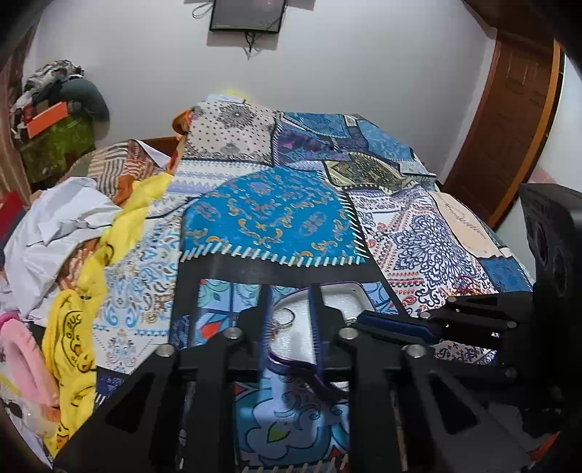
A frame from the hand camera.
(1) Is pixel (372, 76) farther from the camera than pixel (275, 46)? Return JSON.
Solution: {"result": true}
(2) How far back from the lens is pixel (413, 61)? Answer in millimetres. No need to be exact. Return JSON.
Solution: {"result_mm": 1078}
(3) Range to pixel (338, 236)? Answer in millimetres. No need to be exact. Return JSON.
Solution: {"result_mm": 273}
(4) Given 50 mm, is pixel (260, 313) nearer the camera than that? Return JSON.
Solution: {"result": false}
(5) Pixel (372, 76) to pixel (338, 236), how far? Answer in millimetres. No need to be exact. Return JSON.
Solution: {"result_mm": 1493}
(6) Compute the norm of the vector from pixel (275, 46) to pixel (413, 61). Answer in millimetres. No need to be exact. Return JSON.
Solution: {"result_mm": 1011}
